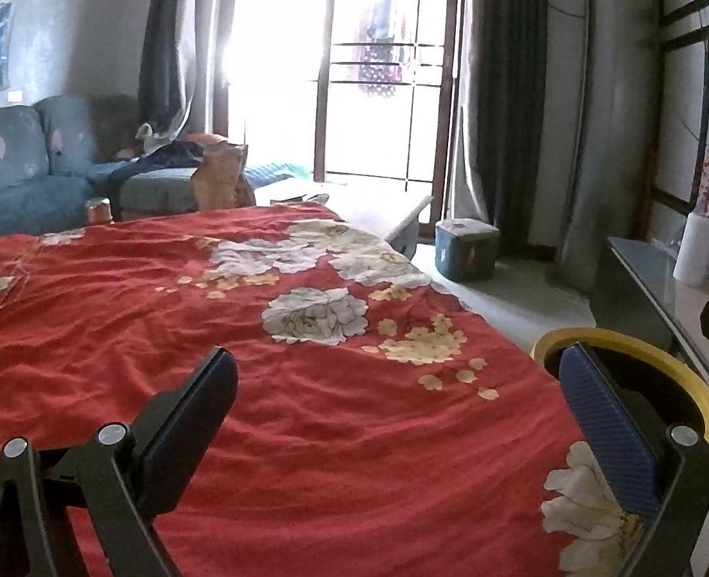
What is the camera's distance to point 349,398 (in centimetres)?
30.0

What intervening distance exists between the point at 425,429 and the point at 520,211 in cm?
197.2

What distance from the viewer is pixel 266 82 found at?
7.980 feet

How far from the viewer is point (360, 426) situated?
0.891 feet

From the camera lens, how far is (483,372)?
32.5 cm

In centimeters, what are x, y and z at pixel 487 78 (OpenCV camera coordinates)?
(64.1, -102.5, 167.3)

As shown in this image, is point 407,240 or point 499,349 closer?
point 499,349

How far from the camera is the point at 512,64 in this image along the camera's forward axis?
1.626 m

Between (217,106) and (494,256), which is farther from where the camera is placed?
(217,106)

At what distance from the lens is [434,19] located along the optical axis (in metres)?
1.953

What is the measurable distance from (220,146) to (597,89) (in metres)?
1.596

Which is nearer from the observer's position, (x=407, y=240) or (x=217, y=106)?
(x=407, y=240)

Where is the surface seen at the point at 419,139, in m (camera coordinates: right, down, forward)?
(0.395, -0.917, 2.307)

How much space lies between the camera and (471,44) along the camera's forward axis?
1.628m

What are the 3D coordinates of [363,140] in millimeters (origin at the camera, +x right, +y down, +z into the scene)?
(48, -948, 2427)

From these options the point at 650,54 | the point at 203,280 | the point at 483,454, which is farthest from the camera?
the point at 650,54

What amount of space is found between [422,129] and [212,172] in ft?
5.359

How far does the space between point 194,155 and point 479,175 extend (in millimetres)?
1593

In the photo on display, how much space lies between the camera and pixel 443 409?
11.25 inches

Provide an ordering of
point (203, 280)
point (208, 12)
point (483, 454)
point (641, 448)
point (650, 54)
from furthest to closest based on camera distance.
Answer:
1. point (208, 12)
2. point (650, 54)
3. point (203, 280)
4. point (483, 454)
5. point (641, 448)

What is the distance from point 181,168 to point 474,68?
5.226ft

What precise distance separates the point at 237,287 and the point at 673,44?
2.047 metres

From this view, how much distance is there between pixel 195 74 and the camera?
7.551 feet
